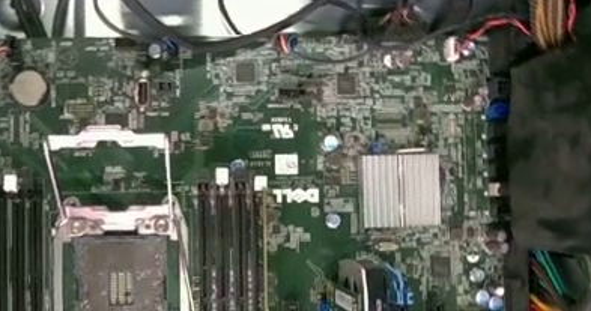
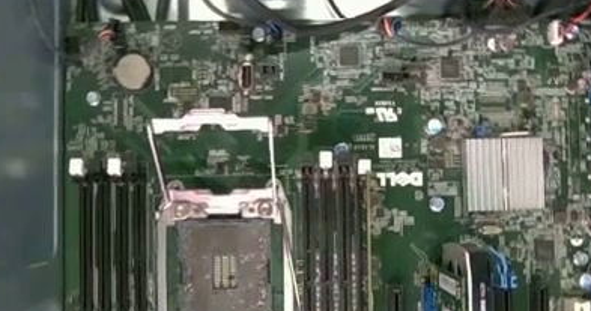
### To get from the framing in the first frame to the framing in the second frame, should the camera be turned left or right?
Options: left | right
left

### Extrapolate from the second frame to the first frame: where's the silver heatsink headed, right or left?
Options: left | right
left

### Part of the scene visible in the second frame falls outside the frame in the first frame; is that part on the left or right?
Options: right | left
left

